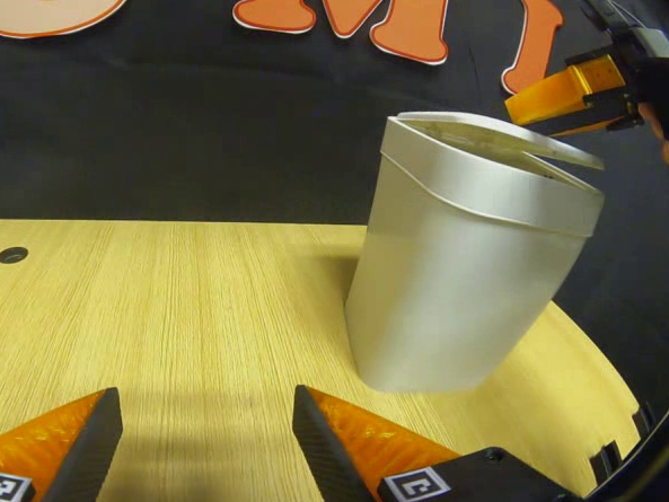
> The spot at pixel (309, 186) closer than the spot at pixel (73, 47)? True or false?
false
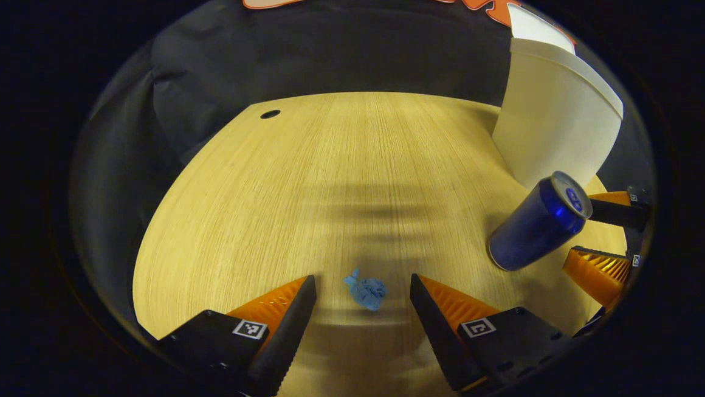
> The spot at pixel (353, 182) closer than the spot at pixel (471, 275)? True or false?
false
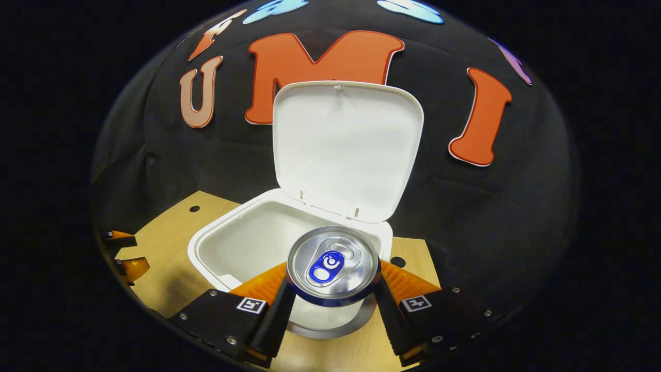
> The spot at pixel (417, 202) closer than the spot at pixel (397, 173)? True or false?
false
